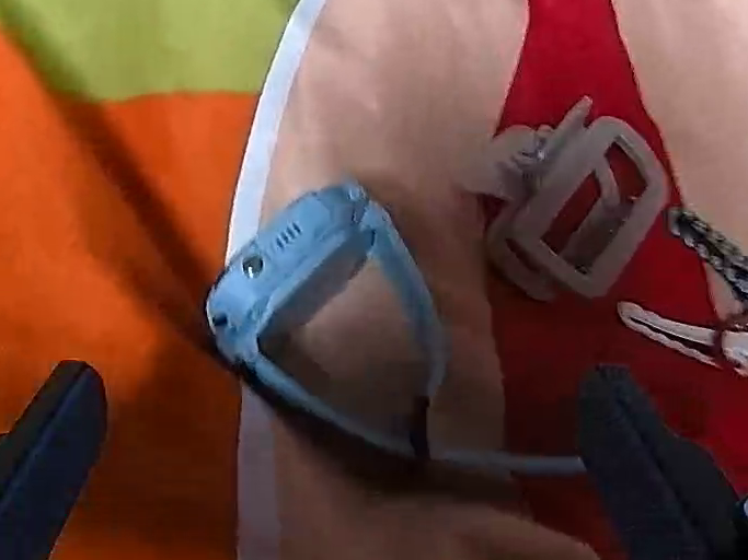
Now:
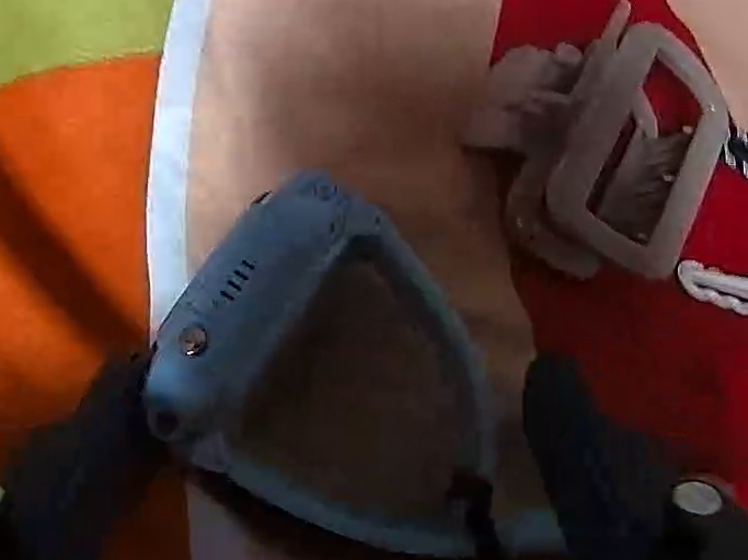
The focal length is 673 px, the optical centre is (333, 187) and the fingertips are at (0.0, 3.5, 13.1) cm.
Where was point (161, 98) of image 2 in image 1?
[255, 127]
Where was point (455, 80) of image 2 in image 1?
[464, 141]
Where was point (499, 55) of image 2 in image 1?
[501, 129]
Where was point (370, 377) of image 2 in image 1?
[362, 324]
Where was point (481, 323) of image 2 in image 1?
[449, 307]
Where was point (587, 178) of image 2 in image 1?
[544, 220]
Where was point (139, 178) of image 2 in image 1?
[232, 178]
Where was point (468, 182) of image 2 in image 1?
[462, 213]
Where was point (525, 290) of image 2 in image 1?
[492, 295]
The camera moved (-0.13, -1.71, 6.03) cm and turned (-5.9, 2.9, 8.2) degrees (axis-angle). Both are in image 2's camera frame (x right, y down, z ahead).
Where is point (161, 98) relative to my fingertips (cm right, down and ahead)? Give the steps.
In image 1: (255, 127)
Lens distortion: too large to triangulate
Depth ≈ 14.2 cm
Right of the camera = (x - centre x) * depth / focal length = (161 - 333) * 14.2 / 673 = -3.6 cm
Down from the camera = (y - centre y) * depth / focal length = (98 - 187) * 14.2 / 673 = -1.9 cm
Offset = (right, down, depth) - fingertips = (-3.6, -1.9, 14.2) - (0.0, 3.5, 13.1) = (-3.6, -5.4, 1.1) cm
Between the fingers? no
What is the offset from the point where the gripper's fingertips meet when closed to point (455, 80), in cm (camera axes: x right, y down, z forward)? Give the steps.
In image 1: (464, 141)
Lens distortion: small
With the camera's turn undone = (464, 141) rotated by (5.9, -2.9, -8.2) degrees = (418, 56)
Disparity in x = 418 - 455 = -37 px
Pixels from centre = 418 - 333 = 85 px
Depth = (focal length * move right - pixels from centre * move ahead) / disparity = (673 * (-0.13) - 85 * 6.03) / (-37) = (-87.49 - 512.55) / (-37) = -600.04 / (-37) = 16.2 cm
Right of the camera = (x - centre x) * depth / focal length = (455 - 333) * 16.2 / 673 = 2.9 cm
Down from the camera = (y - centre y) * depth / focal length = (80 - 187) * 16.2 / 673 = -2.6 cm
Offset = (right, down, depth) - fingertips = (2.9, -2.6, 16.2) - (0.0, 3.5, 13.1) = (2.9, -6.1, 3.1) cm
Between the fingers? no
